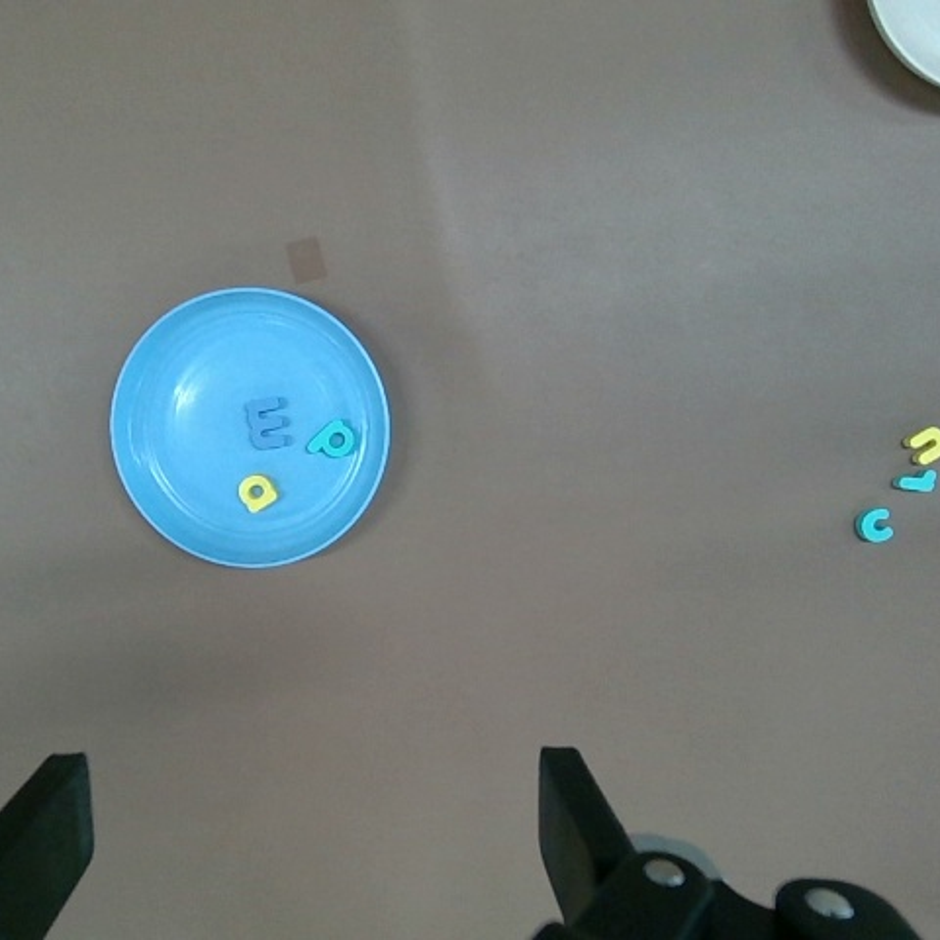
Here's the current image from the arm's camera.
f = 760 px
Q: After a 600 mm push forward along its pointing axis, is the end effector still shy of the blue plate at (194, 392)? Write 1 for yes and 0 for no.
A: 0
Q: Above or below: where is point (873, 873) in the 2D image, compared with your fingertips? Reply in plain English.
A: Point (873, 873) appears below the fingertips in the 2D image.
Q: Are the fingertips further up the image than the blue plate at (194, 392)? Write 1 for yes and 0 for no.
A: 0.
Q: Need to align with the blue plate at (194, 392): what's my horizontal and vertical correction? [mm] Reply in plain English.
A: In the plane at right angles to the fingers, the tool must move to align with the blue plate at (194, 392) by 116 mm left and 90 mm up.
